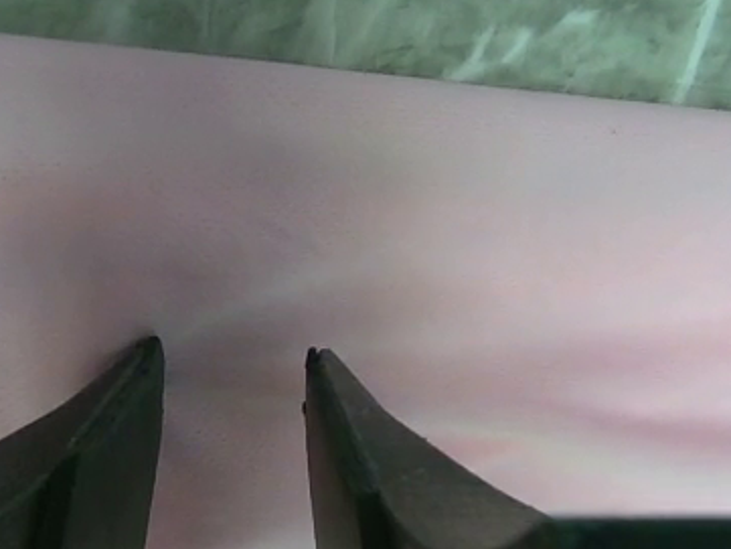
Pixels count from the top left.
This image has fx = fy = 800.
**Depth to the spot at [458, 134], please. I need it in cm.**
~16.1 cm

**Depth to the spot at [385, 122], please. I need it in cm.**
~15.3 cm

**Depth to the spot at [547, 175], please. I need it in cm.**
~17.4 cm

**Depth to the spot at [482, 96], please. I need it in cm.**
~16.1 cm

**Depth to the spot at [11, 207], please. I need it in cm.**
~12.6 cm

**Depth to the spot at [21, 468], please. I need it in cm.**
~8.2 cm

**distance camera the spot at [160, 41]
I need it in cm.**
~13.0 cm

